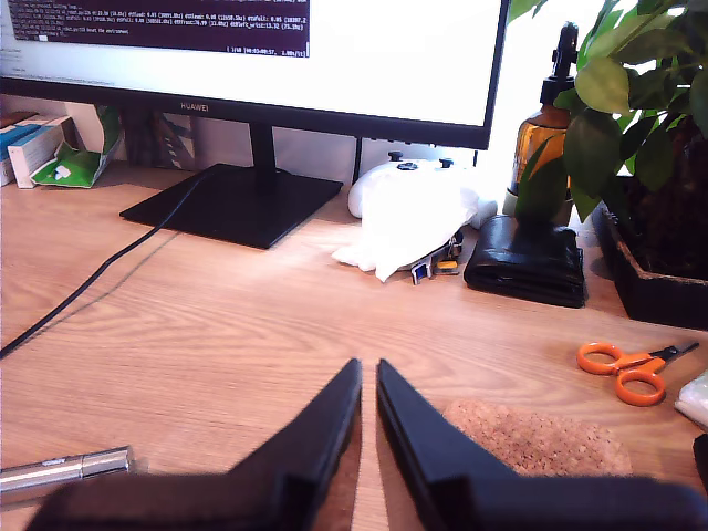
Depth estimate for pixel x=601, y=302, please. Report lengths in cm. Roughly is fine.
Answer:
approximately 44 centimeters
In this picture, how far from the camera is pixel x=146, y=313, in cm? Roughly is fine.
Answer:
approximately 42 centimeters
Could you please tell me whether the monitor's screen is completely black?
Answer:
No, the screen is lit and mostly white.
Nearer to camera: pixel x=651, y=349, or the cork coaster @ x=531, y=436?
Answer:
the cork coaster @ x=531, y=436
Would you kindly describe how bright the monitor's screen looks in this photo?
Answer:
Much of the screen looks very bright and washed out to white.
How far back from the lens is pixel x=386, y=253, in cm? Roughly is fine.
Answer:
approximately 47 centimeters
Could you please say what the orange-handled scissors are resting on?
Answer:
The wooden desktop
